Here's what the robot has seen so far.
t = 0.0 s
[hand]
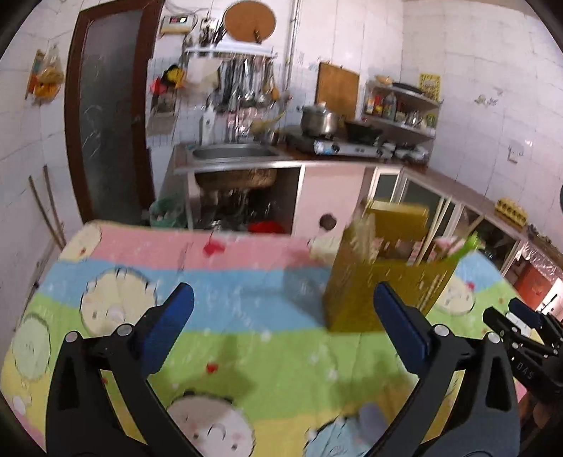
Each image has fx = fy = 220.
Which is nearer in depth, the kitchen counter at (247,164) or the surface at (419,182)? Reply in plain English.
Out of the kitchen counter at (247,164) and the surface at (419,182), closest to the camera is the kitchen counter at (247,164).

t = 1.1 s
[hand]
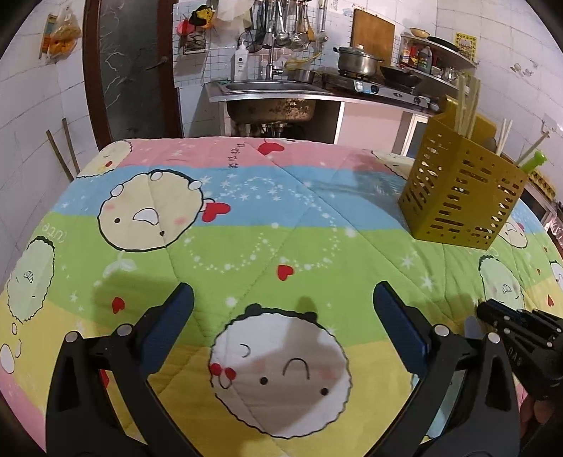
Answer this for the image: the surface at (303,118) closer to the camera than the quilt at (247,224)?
No.

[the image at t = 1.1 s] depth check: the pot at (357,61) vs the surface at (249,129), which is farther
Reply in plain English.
As for the pot at (357,61) and the surface at (249,129), the farther away is the surface at (249,129).

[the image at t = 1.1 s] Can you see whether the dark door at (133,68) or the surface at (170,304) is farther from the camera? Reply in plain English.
Of the dark door at (133,68) and the surface at (170,304), the one with the larger depth is the dark door at (133,68).

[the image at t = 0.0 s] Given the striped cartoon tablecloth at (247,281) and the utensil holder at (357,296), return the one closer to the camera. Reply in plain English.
The striped cartoon tablecloth at (247,281) and the utensil holder at (357,296) differ in depth, and the closer of them is the utensil holder.

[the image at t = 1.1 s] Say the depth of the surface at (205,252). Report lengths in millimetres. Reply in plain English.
Along the camera's viewing axis, the surface at (205,252) is 185 mm out.

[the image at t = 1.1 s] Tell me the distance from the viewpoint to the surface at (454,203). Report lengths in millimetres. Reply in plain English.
As far as I can tell, the surface at (454,203) is 182 mm from the camera.

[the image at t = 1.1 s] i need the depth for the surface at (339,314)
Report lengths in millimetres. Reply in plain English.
Relative to the camera, the surface at (339,314) sits at a depth of 154 mm.

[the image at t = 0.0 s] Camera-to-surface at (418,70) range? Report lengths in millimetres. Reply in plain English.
The estimated depth of the surface at (418,70) from the camera is 1466 mm.

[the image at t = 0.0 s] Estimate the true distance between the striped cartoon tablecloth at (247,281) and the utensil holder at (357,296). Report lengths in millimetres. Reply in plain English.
The Euclidean distance from the striped cartoon tablecloth at (247,281) to the utensil holder at (357,296) measures 172 mm.

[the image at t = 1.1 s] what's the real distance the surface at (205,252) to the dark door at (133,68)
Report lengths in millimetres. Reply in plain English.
The vector from the surface at (205,252) to the dark door at (133,68) has a length of 1466 mm.

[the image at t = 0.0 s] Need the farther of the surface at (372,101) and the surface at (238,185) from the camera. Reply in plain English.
Measured from the camera, the farther of the surface at (372,101) and the surface at (238,185) is the surface at (372,101).

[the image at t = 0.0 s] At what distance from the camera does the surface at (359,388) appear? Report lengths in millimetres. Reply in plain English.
The range from the camera to the surface at (359,388) is 197 mm.

